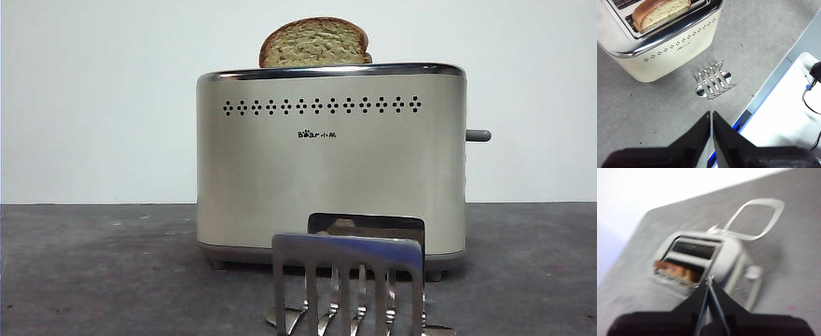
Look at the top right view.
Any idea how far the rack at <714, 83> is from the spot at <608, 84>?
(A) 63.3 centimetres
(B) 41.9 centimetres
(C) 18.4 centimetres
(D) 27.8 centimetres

(D)

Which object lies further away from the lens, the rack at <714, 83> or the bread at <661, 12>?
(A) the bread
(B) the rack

(B)

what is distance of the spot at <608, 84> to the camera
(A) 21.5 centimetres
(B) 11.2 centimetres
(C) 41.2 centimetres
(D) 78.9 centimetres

(C)

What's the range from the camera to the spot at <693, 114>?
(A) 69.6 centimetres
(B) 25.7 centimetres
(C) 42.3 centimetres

(C)

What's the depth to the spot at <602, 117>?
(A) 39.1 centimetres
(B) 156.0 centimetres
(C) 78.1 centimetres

(A)

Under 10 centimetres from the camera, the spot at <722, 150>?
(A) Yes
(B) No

(A)

